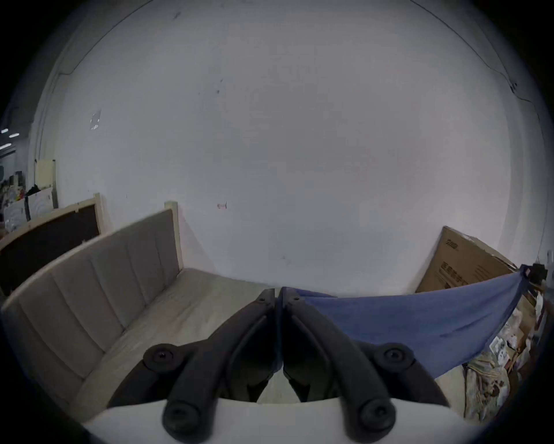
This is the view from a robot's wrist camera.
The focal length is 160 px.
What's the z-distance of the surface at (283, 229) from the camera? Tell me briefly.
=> Depth: 724 mm.
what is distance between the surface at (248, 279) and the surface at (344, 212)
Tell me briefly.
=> approx 584 mm
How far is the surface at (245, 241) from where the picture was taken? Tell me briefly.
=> 762 mm, roughly.
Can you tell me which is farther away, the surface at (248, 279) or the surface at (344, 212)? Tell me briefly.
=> The surface at (248, 279).
